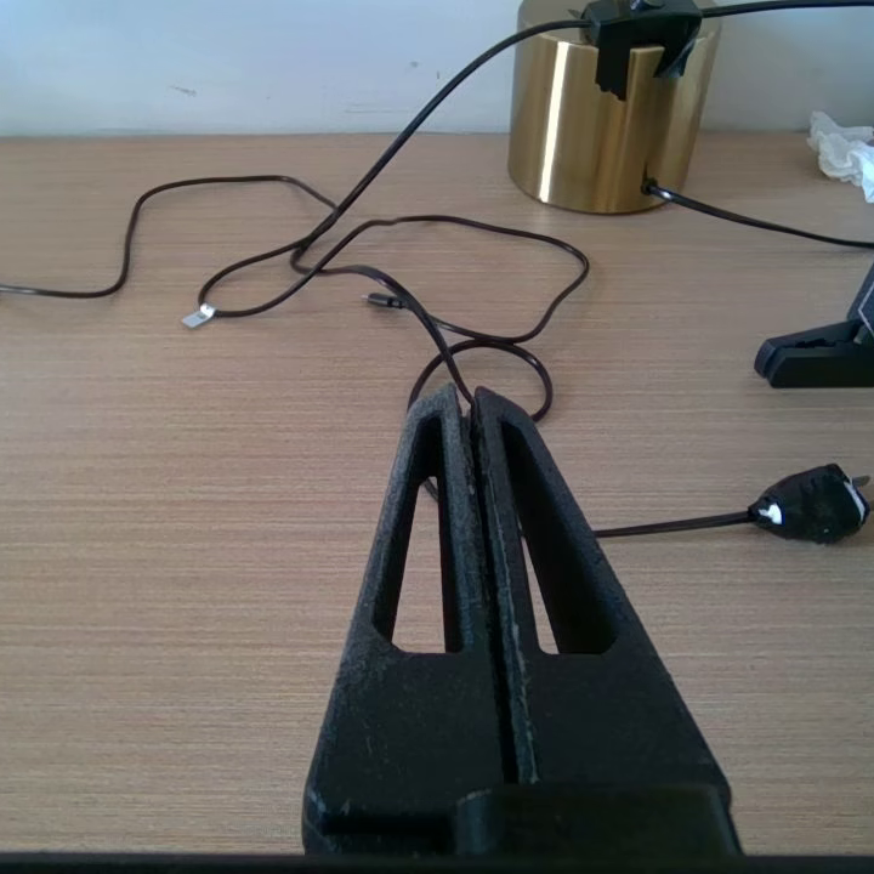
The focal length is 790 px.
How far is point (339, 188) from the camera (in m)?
0.53
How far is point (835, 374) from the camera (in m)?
0.40
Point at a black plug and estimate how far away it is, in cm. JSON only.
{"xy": [815, 508], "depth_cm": 33.1}
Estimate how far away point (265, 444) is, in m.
0.38
